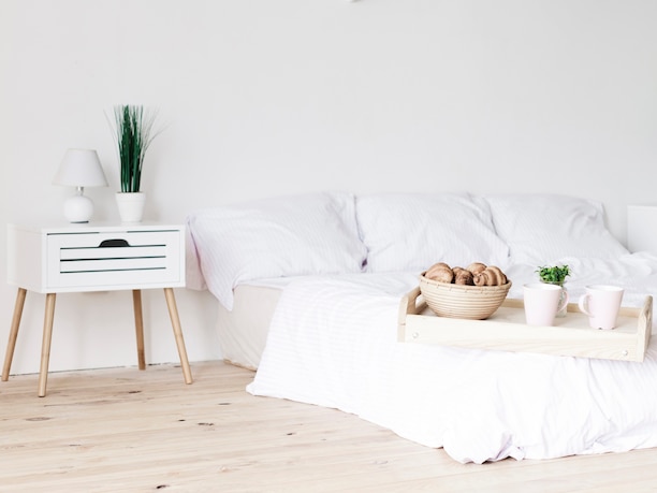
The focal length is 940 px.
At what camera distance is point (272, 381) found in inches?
122

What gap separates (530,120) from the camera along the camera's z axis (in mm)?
4411

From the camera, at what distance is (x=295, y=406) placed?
296cm

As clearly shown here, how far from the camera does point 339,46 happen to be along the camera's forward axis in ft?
13.0

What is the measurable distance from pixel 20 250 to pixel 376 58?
170cm

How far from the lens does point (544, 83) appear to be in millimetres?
4431

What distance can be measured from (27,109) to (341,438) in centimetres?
176

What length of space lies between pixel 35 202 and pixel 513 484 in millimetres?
2108

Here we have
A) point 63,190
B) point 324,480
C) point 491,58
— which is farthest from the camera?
point 491,58

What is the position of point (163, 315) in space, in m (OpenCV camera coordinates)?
(-0.65, 0.27, 3.70)

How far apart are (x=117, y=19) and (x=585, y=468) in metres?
2.37

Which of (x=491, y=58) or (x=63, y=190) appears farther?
(x=491, y=58)

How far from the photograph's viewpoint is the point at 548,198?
169 inches

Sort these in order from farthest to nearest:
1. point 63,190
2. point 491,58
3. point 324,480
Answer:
1. point 491,58
2. point 63,190
3. point 324,480

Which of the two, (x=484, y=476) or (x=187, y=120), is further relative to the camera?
(x=187, y=120)

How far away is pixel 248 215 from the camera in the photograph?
3.64 meters

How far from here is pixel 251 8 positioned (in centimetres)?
378

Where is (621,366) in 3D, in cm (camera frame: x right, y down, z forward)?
(76, 31, 246)

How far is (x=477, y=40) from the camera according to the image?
4.25 metres

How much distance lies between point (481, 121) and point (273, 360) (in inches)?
68.1

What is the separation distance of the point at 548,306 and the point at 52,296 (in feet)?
5.48

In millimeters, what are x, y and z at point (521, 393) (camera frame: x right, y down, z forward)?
(494, 377, 2409)

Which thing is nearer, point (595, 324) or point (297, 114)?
point (595, 324)
